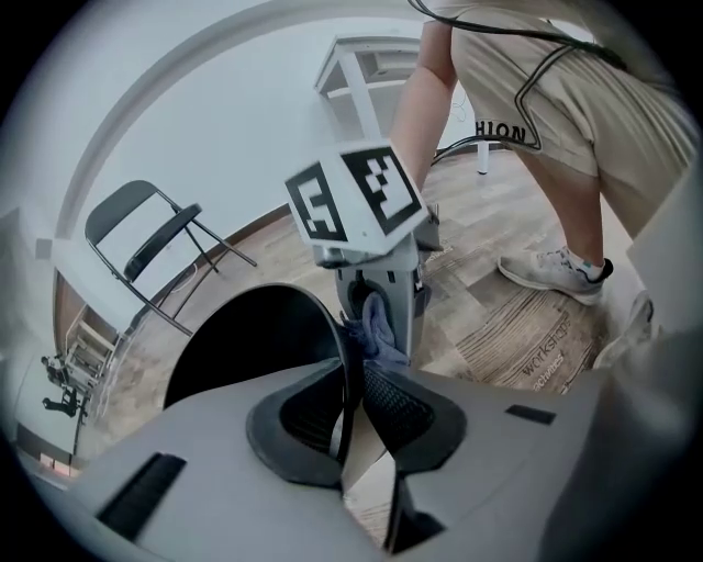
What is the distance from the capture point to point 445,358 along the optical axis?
0.902ft

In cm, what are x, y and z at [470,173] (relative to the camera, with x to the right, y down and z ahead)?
(74.1, -67.5, 81.3)

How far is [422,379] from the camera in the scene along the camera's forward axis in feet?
0.24

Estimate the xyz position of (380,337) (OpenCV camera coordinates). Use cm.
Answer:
(2.5, 5.4, 15.0)

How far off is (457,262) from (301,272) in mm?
523

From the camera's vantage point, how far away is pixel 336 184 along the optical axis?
3.19 inches

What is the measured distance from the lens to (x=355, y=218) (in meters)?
0.09

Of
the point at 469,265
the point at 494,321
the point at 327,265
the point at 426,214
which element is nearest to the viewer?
the point at 426,214

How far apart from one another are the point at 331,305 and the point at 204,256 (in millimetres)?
1001

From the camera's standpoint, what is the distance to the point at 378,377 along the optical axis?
0.285 ft

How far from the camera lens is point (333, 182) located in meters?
0.08

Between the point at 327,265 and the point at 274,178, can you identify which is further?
the point at 274,178

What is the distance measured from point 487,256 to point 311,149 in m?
1.22

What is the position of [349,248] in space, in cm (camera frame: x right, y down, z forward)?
(-0.3, -2.1, 10.7)

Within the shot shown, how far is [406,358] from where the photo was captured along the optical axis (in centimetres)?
14.7

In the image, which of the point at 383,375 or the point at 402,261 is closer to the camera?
the point at 383,375

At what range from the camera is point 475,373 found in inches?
9.44

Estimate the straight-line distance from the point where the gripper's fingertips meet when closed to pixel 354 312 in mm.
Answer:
79

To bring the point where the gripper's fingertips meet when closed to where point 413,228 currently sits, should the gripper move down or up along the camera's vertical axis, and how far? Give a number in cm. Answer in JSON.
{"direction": "up", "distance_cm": 8.8}

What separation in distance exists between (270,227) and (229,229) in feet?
1.29

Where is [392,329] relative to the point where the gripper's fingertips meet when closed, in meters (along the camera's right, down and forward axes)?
(0.028, -0.007, 0.039)

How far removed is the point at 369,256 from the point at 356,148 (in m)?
0.07

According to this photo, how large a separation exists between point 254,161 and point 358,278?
129.1 centimetres

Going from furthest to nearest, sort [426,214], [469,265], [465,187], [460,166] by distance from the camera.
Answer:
[460,166]
[465,187]
[469,265]
[426,214]

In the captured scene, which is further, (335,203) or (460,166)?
(460,166)

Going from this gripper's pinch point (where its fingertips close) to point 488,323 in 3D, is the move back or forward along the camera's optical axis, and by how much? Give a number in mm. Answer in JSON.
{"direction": "forward", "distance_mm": 176}

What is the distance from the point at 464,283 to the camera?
1.201ft
